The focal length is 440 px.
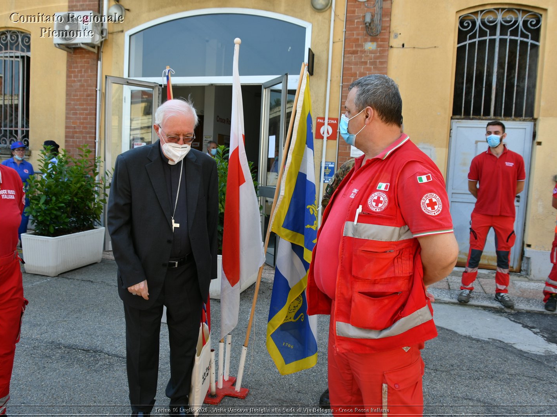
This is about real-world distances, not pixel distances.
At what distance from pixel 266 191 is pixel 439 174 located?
5047 mm

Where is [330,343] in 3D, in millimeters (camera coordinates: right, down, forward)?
(269, 703, 2275)

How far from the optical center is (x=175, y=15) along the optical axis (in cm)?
790

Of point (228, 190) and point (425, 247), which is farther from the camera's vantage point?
point (228, 190)

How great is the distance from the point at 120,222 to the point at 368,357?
162 centimetres

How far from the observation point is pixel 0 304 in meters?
2.75

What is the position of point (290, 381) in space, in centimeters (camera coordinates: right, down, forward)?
(10, 142, 356)

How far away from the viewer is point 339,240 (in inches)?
81.7

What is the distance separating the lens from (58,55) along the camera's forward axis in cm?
833

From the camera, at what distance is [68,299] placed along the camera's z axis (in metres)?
5.19

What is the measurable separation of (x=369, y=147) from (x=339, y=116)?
5.29 metres

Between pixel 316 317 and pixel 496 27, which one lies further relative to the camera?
pixel 496 27

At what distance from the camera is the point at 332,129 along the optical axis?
7.20 meters

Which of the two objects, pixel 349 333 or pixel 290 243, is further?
pixel 290 243

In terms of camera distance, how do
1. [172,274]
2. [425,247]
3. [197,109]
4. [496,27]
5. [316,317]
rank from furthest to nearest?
[197,109] → [496,27] → [316,317] → [172,274] → [425,247]

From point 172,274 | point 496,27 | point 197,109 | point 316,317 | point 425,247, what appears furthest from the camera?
point 197,109

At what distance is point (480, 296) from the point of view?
594 centimetres

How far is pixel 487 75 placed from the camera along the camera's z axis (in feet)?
22.9

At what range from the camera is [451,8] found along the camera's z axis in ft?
22.1

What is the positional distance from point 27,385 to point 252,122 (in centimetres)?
1011

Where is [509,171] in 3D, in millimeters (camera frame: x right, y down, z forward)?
(3037, -489, 5779)

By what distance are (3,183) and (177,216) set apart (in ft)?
3.99

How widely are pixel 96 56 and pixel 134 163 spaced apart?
6592 millimetres
